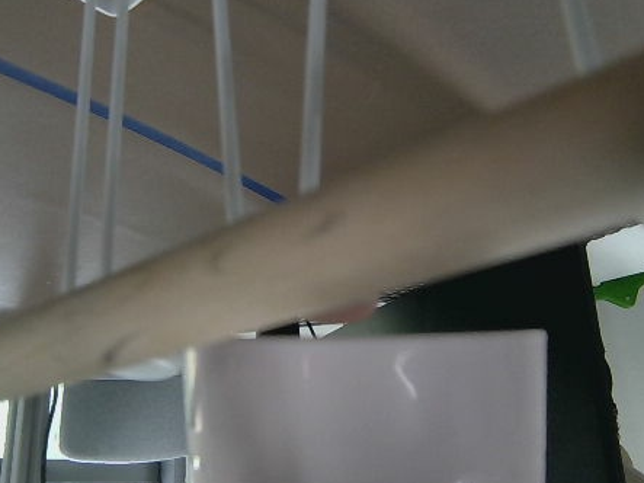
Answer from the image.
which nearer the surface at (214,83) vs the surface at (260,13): the surface at (260,13)
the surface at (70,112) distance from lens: 0.340 metres
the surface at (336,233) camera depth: 0.067 metres
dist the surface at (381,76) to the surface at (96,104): 0.144 metres
